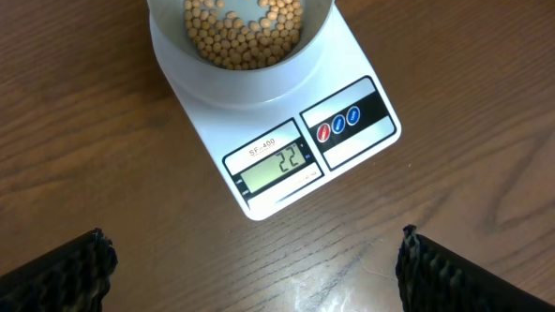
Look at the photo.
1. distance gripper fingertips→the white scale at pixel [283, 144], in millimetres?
The white scale at pixel [283, 144] is 160 mm away.
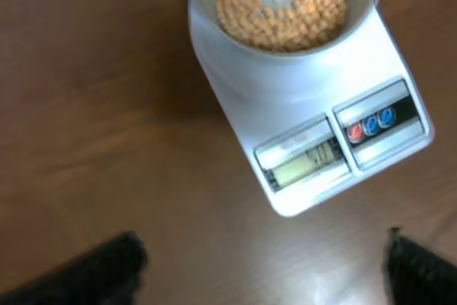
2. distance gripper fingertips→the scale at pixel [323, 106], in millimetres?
The scale at pixel [323, 106] is 155 mm away.
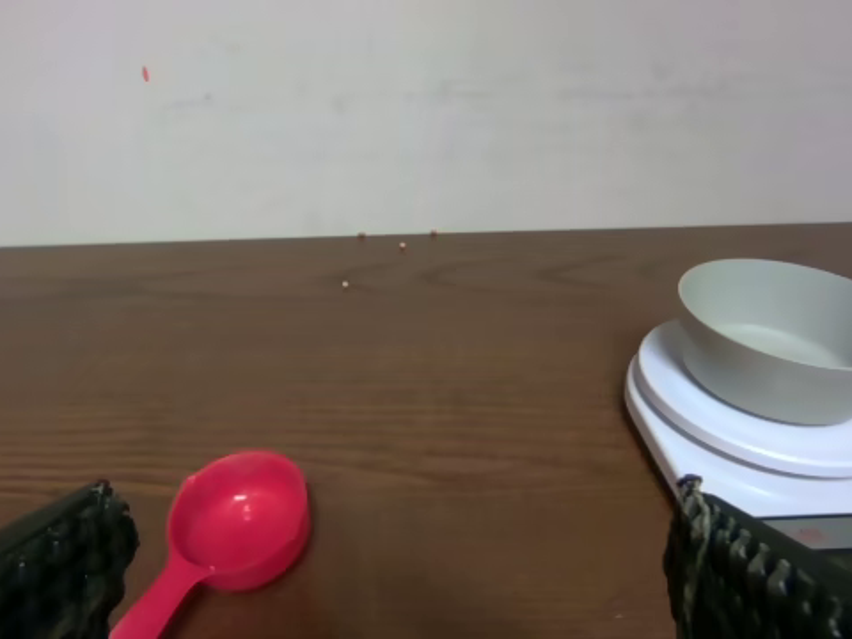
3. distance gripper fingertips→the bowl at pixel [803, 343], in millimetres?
The bowl at pixel [803, 343] is 352 mm away.
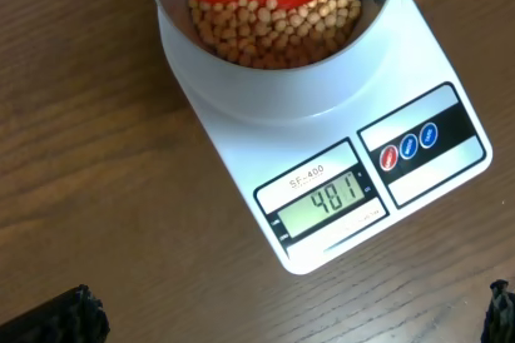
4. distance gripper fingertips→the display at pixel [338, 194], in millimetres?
The display at pixel [338, 194] is 159 mm away.
